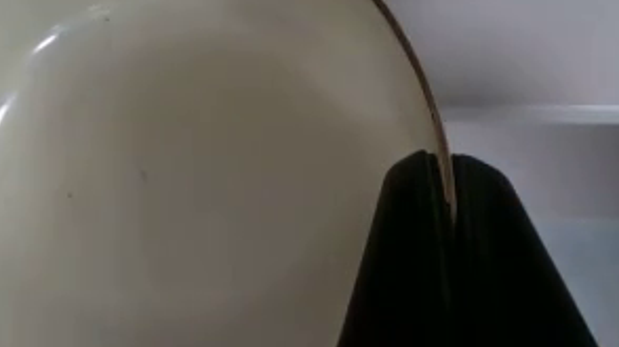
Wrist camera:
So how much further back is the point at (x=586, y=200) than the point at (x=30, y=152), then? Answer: ~265 millimetres.
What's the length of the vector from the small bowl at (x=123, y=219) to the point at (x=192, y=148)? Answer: ~23 millimetres.
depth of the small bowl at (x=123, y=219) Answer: ~164 millimetres.
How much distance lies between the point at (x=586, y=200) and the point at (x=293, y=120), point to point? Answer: ~339 millimetres.
